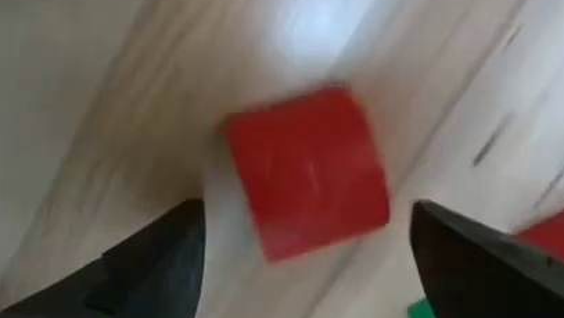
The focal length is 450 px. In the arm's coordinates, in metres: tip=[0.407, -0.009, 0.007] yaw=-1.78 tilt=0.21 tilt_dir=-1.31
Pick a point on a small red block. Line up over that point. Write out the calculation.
Small red block: pixel (308, 172)
Spot straight below the gripper: (312, 218)
Error right in the image ≈ -0.003 m
Error up in the image ≈ 0.015 m
Image right, in the arm's axes = (cos(yaw), sin(yaw)) = (cos(-1.78), sin(-1.78)) = (-0.208, -0.978)
Image up, in the arm's axes = (-sin(yaw), cos(yaw)) = (0.978, -0.208)
Move = error right × image right + error up × image up = -0.003 × (-0.208, -0.978) + 0.015 × (0.978, -0.208) = (0.015, 0.000) m
Goal = tip + move = (0.407, -0.009) + (0.015, 0.000) = (0.422, -0.009) m
Length of the move = √(0.015² + 0.000²) = 0.015 m
Lined up before the move (within 0.02 m)? 0.015 < 0.02, so yes
